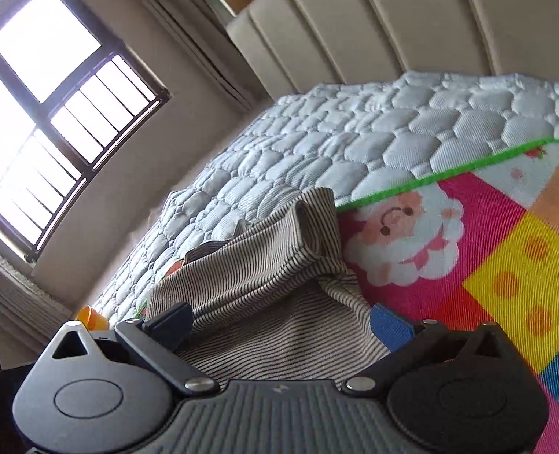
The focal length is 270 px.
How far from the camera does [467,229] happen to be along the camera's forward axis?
194mm

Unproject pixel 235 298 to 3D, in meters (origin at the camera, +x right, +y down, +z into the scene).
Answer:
(-0.043, 0.069, 0.257)

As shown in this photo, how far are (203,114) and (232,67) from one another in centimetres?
34.4

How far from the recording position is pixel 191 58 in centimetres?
134.9

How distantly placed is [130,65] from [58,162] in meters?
0.719

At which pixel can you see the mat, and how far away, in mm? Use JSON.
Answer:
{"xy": [497, 269], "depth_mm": 157}

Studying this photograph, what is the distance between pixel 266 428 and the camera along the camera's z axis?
0.041 metres

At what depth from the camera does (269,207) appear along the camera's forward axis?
0.405m

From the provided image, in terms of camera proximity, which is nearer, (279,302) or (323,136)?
(279,302)

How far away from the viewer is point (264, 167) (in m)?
0.508

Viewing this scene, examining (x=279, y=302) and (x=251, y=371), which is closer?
(x=251, y=371)

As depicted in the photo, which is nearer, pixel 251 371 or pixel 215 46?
pixel 251 371

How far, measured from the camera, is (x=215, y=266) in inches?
12.10

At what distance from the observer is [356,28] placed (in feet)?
1.422

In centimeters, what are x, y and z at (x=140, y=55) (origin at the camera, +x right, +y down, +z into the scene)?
(-80.8, -101.4, 121.2)

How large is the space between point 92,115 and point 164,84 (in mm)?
471

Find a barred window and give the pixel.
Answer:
(57,112)

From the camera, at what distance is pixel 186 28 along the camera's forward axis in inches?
47.61

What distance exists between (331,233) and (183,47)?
1574 millimetres
